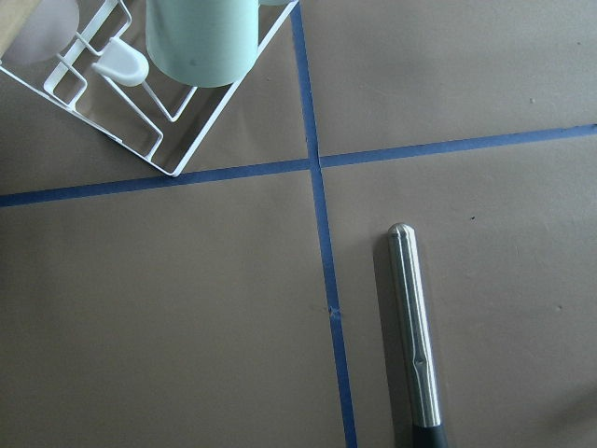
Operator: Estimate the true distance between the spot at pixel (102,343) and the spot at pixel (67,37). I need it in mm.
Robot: 241 millimetres
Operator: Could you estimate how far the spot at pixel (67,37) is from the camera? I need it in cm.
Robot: 29.3 centimetres
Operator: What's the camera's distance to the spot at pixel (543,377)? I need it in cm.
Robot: 39.2 centimetres
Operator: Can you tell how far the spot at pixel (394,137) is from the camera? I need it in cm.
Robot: 38.8 centimetres
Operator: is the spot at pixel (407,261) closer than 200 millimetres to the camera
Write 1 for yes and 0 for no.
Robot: 0
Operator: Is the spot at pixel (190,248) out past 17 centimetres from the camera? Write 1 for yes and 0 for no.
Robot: 1
